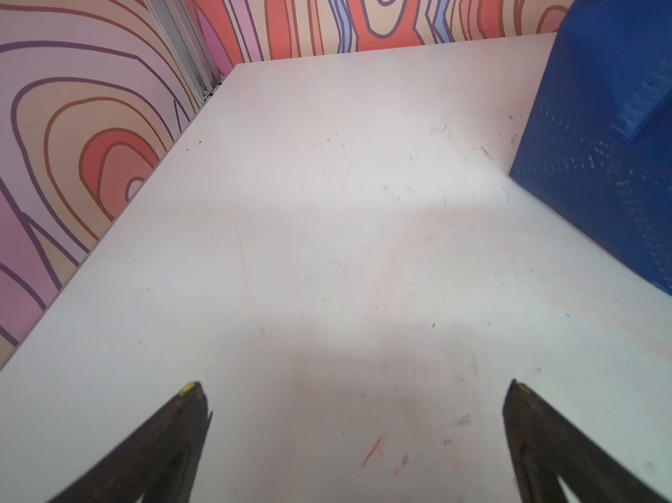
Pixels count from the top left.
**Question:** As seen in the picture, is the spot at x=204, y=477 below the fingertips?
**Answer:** Yes.

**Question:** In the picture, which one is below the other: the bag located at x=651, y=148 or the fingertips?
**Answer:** The fingertips.

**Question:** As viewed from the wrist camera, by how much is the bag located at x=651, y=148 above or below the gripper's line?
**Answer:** 2.2 inches up.

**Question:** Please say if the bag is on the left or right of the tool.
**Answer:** Right.

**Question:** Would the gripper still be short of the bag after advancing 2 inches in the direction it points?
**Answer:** Yes.

